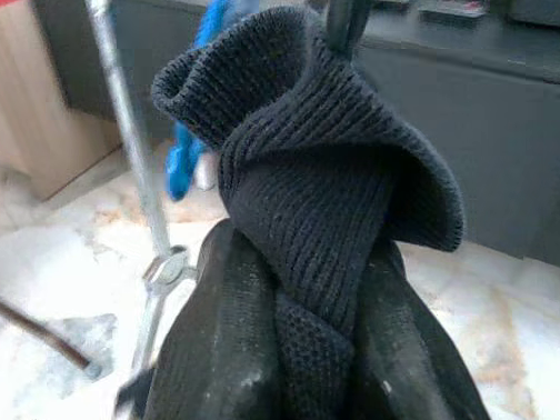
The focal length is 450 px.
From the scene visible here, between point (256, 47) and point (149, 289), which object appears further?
point (149, 289)

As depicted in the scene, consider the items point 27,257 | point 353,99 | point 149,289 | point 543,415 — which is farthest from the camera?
point 27,257

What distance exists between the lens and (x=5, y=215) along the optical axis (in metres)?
1.035

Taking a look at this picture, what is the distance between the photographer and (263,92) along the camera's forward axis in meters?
0.075

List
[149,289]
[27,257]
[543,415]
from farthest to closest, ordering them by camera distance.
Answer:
[27,257]
[543,415]
[149,289]

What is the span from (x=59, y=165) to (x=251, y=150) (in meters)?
1.181

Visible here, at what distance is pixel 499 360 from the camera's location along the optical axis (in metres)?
0.789

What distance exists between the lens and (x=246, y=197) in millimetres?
70

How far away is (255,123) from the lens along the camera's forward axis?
68 mm

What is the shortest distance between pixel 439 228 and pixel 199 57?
4.8cm

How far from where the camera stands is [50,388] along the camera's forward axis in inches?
29.51

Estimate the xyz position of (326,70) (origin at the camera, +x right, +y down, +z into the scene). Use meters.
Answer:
(0.006, -0.019, 0.062)

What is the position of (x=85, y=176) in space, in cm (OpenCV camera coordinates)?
(-50.1, -8.8, 113.1)

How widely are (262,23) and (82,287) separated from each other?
0.928 meters

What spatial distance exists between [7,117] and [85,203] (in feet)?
0.823

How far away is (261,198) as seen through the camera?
6.7 centimetres

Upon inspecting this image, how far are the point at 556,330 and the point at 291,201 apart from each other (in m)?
0.939

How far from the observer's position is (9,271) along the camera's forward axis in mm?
918

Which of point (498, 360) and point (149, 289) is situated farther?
point (498, 360)

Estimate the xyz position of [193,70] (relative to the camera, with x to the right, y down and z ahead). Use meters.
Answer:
(-0.014, -0.023, 0.073)

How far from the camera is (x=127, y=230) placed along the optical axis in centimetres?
99.3

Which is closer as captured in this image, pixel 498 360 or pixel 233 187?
pixel 233 187

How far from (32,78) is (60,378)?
64.4 cm
